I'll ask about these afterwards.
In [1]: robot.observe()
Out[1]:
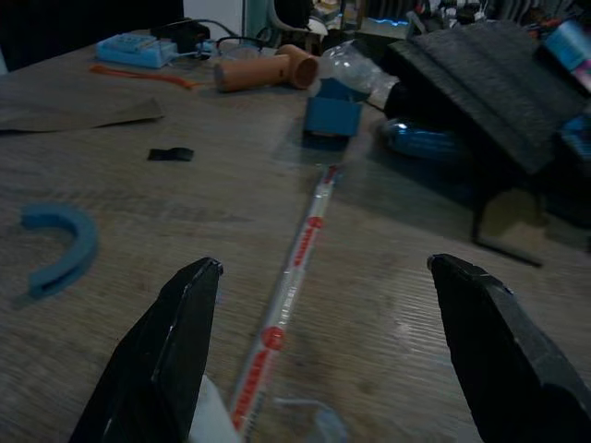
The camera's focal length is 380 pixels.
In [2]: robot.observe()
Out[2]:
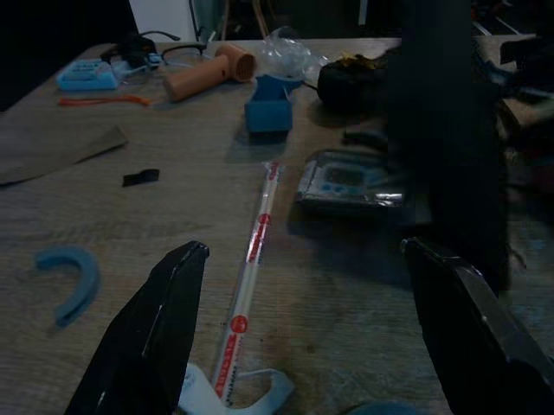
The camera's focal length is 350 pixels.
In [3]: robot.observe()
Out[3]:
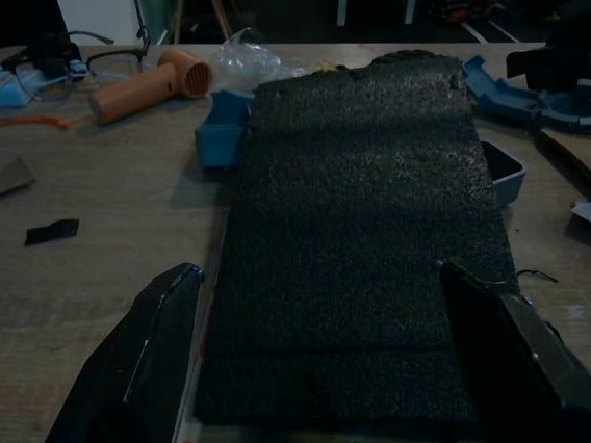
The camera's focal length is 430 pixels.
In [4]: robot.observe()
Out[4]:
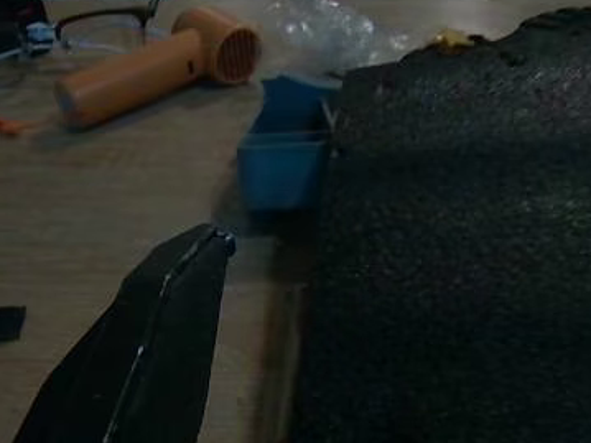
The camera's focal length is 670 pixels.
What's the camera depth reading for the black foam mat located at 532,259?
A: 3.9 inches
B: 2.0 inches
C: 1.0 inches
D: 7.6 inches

D: 7.6 inches

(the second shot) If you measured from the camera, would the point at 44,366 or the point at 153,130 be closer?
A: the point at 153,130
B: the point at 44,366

B: the point at 44,366

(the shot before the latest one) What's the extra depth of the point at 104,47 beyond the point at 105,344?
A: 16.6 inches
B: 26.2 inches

A: 16.6 inches

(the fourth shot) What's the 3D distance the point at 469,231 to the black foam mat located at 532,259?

0.9 inches.

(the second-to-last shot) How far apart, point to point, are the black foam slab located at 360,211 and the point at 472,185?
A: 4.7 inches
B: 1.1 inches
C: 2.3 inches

C: 2.3 inches

